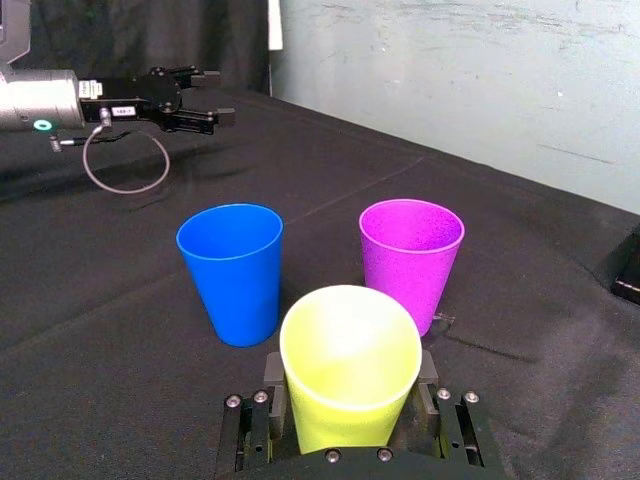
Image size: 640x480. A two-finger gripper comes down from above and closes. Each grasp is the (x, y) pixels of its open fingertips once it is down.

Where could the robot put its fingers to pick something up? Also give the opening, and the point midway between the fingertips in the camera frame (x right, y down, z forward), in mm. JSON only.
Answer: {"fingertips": [[169, 279], [301, 256]], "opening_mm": 85, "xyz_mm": [-56, 14, 256]}

